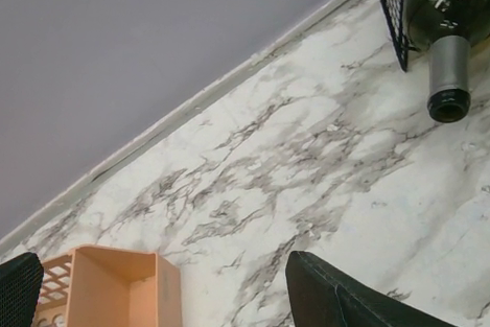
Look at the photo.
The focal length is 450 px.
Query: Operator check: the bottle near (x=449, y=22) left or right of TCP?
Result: Right
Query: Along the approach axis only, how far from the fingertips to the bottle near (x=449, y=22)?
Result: 0.267 m
